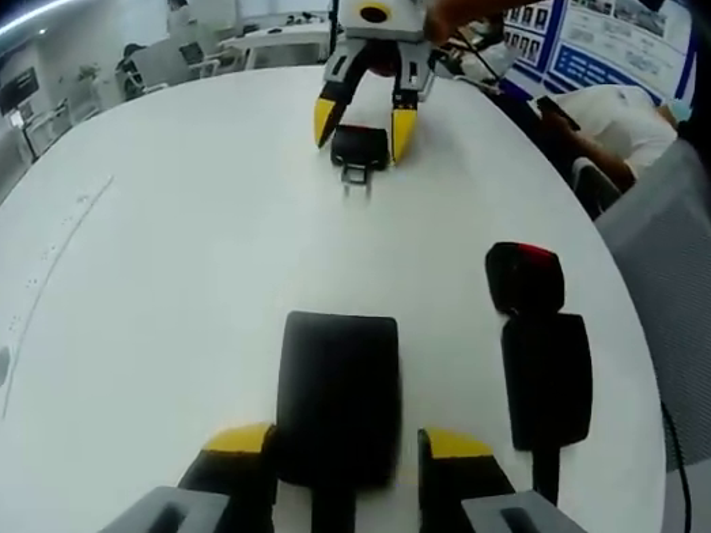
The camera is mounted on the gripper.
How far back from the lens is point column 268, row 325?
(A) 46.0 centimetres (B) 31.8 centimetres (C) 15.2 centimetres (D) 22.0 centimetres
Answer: C
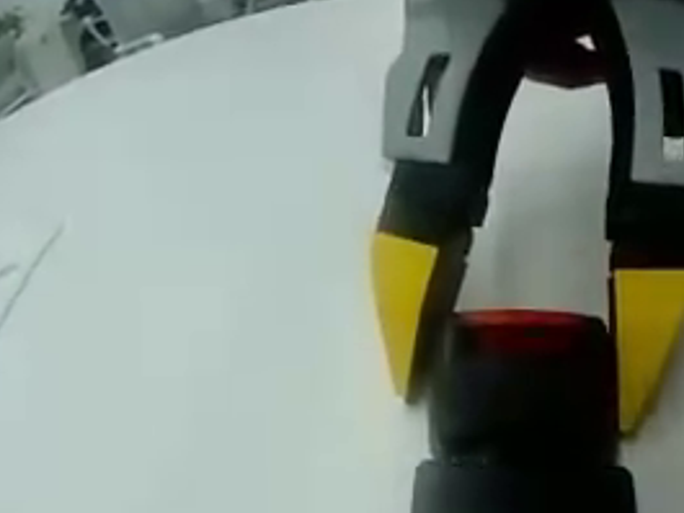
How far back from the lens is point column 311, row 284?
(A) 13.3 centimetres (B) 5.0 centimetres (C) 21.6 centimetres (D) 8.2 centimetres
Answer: C
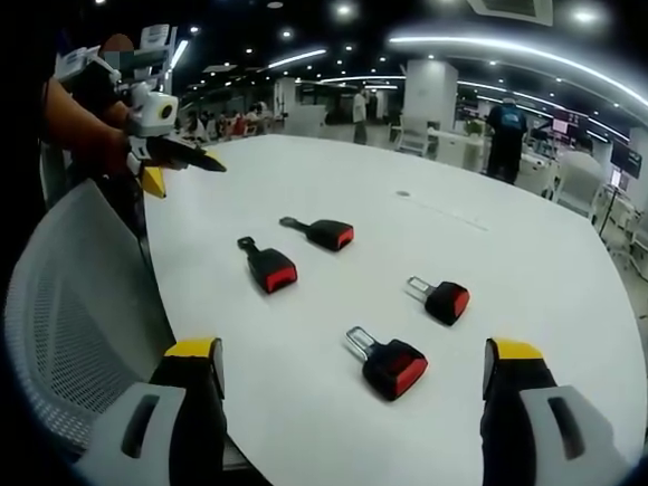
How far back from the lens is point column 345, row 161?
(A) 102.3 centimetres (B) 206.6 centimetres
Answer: A
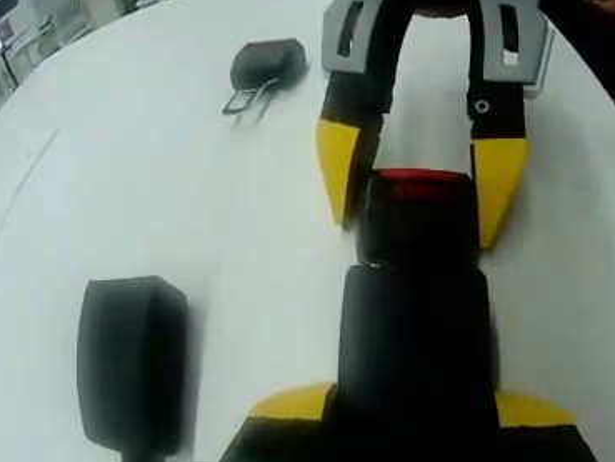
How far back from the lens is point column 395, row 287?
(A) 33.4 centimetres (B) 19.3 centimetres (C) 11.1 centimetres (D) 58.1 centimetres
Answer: C
